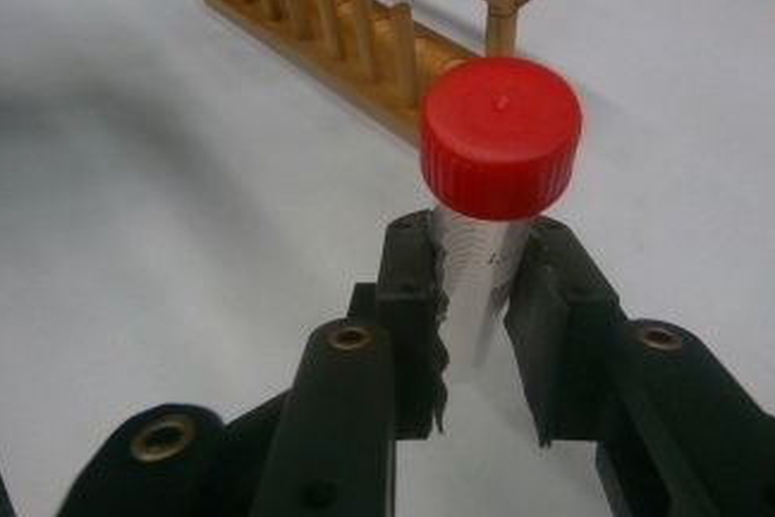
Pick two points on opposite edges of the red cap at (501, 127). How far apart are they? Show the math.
True span ≈ 2.0 cm
Edges: (501, 58), (501, 219)
Span in pixels = 219 - 58 = 161 px
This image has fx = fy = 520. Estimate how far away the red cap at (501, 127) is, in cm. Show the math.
Depth = focal length * true span / span in pixels = 520 * 2.0 / 161 = 6.5 cm
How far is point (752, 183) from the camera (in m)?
0.257
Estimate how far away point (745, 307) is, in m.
0.220
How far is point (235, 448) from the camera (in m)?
0.062
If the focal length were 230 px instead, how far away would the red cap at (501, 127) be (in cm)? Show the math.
Depth = focal length * true span / span in pixels = 230 * 2.0 / 161 = 2.9 cm
